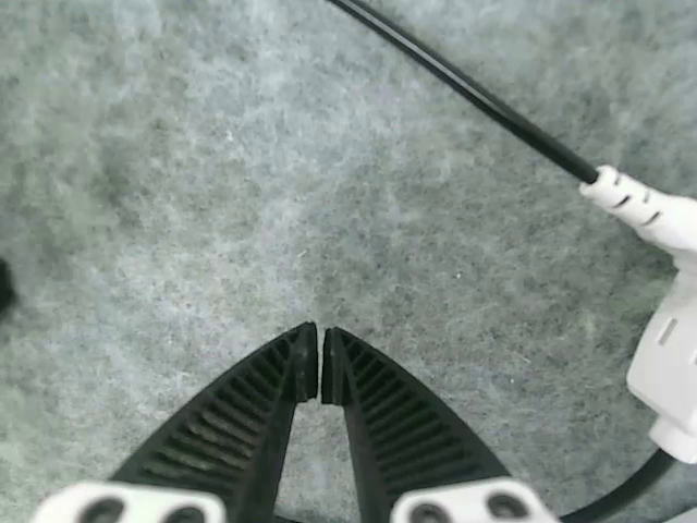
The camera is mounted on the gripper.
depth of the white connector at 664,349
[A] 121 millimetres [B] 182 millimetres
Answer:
A
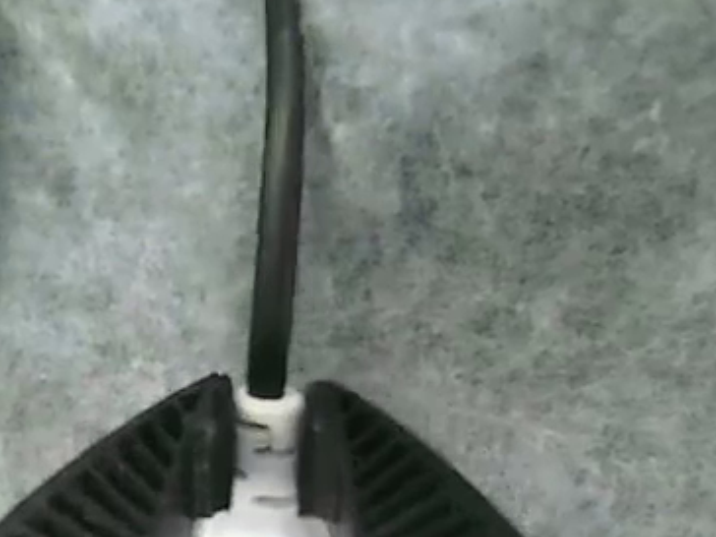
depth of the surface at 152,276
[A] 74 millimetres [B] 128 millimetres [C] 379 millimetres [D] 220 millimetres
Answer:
B
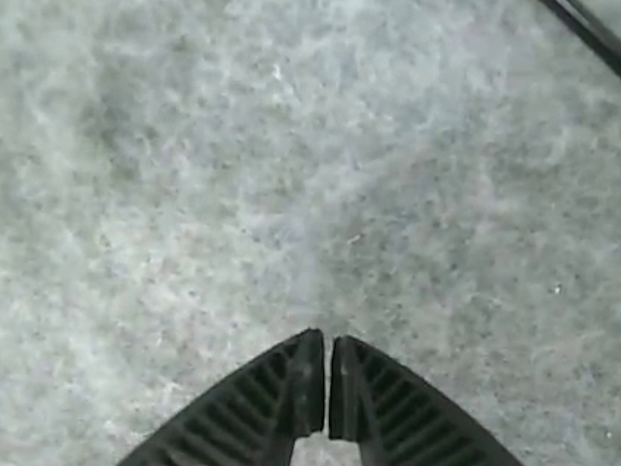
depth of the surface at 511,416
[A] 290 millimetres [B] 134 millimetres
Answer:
B
